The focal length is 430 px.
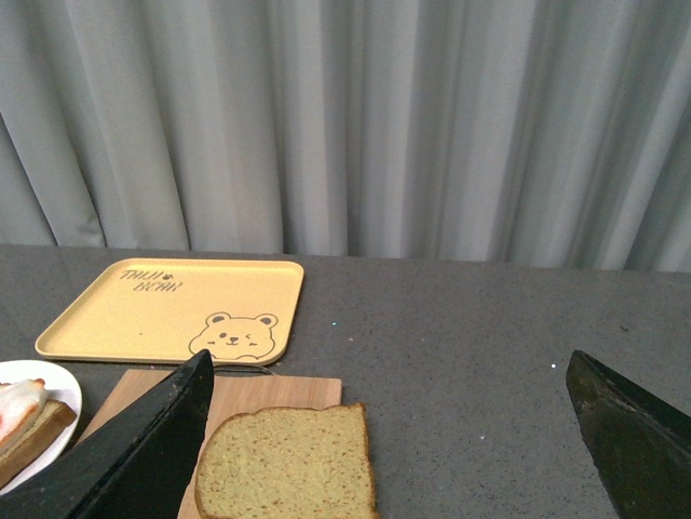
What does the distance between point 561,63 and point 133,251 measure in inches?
28.72

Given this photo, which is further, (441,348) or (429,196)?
(429,196)

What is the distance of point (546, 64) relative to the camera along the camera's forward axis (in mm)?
594

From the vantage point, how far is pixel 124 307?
0.60 meters

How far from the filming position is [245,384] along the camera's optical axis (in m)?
0.46

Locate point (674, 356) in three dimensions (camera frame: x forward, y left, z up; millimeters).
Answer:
(512, -394, -110)

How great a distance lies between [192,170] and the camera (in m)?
0.67

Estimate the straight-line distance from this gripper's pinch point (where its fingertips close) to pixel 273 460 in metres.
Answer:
0.32

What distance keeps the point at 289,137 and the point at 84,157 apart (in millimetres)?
333

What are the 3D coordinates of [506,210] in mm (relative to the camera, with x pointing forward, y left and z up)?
(690, -259, 88)

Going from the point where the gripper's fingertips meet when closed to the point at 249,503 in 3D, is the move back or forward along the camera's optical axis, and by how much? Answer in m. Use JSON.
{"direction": "forward", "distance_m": 0.241}

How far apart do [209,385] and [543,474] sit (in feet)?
1.26

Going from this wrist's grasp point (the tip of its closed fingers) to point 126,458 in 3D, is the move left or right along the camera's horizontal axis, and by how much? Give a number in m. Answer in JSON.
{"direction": "left", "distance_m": 0.042}

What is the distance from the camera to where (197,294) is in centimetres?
62.9

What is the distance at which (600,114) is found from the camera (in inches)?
23.08

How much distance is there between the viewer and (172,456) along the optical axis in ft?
0.26

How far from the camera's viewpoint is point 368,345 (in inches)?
20.86

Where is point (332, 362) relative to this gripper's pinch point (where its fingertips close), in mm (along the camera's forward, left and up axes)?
(404, 24, -92)

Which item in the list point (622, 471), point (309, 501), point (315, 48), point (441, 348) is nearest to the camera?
point (622, 471)

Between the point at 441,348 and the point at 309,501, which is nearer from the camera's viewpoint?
the point at 309,501

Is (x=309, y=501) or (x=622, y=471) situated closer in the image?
(x=622, y=471)

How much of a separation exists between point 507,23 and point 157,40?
0.47m

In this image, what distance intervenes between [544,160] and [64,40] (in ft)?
2.34

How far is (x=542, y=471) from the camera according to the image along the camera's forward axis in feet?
1.25

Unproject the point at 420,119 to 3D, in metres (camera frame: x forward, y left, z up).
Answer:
(0.625, -0.109, 0.212)

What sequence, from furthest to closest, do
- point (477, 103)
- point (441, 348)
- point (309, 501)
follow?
point (477, 103) > point (441, 348) > point (309, 501)

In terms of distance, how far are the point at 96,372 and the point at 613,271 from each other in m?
0.75
